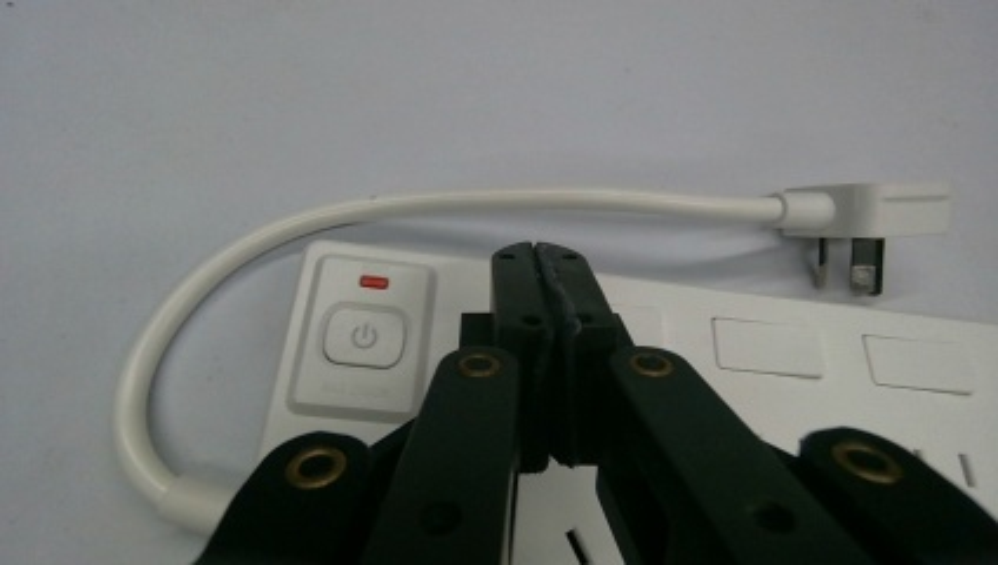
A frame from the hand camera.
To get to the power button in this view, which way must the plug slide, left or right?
left

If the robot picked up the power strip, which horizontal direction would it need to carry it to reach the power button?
left

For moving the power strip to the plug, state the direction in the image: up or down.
up

